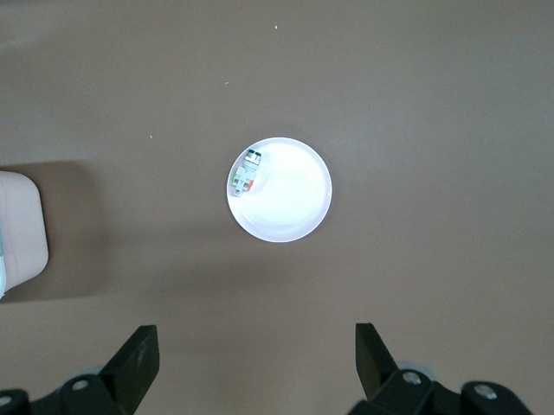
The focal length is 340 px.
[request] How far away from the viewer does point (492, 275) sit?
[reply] 60.7 cm.
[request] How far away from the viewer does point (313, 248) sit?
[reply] 61.3 cm.
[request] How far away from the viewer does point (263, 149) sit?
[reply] 59.5 cm.
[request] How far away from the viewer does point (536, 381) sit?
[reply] 62.0 cm.
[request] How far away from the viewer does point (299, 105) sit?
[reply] 59.2 cm.
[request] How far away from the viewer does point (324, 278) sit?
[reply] 61.7 cm.
